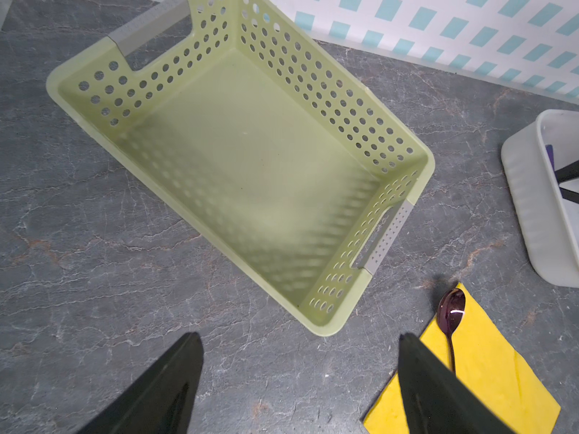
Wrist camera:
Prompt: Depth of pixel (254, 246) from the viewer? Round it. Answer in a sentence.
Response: The distance between the lens and pixel (254, 246) is 27 centimeters.

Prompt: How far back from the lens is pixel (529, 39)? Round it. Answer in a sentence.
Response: Along the camera's viewing axis, pixel (529, 39) is 39 centimeters out.

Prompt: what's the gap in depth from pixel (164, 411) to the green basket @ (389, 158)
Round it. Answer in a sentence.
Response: Behind pixel (164, 411), at a greater camera distance, sits the green basket @ (389, 158), by 21 centimeters.

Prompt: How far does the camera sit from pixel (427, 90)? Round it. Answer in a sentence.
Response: The camera is separated from pixel (427, 90) by 38 centimeters.

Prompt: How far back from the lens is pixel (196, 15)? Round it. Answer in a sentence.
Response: From where the picture was taken, pixel (196, 15) is about 25 centimeters away.

